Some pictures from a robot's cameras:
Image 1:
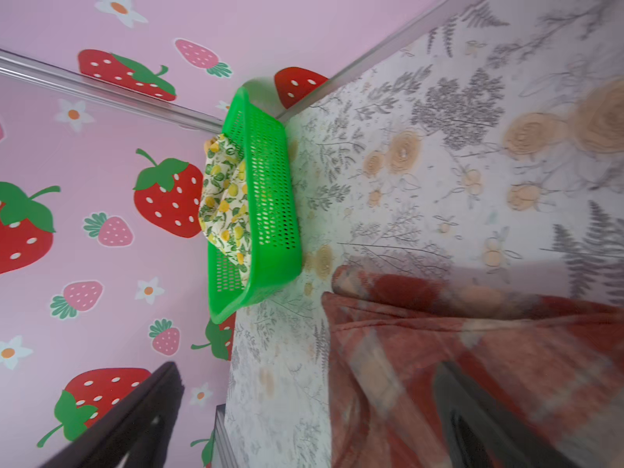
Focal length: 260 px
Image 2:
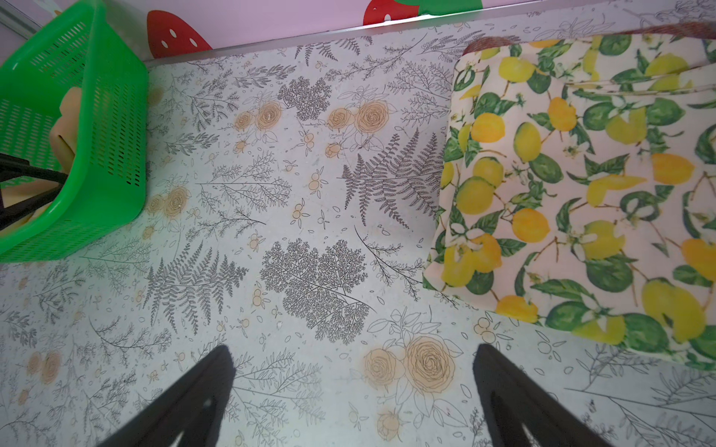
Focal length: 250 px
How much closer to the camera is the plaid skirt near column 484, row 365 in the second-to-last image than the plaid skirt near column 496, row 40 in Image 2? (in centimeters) 6.9 centimetres.
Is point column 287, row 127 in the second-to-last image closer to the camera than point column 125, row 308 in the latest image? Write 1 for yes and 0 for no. 0
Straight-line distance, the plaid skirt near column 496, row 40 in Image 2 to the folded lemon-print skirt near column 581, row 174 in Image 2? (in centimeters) 13.7 centimetres.
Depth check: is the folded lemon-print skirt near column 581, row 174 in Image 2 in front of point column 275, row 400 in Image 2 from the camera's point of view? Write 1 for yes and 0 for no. 1
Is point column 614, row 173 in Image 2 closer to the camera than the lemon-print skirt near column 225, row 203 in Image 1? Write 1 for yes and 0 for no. 1
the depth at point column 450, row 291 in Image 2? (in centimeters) 16.2 centimetres.
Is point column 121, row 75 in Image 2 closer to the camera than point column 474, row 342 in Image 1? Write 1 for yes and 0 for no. 0
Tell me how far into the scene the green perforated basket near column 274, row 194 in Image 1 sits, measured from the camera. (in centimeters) 42.1 centimetres.
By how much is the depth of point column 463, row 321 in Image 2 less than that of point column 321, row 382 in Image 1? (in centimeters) 15.0 centimetres.
